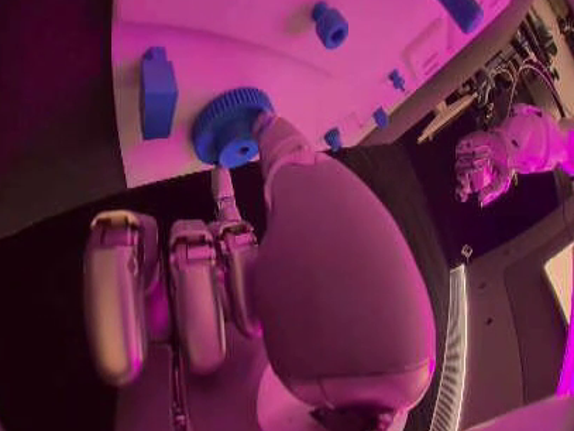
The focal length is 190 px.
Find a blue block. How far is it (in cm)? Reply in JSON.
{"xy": [157, 93], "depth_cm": 5.6}
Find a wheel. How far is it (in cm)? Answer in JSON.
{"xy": [234, 126], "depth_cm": 11.3}
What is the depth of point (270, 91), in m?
0.117
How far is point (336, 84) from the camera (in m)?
0.145
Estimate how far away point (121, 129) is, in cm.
7.8
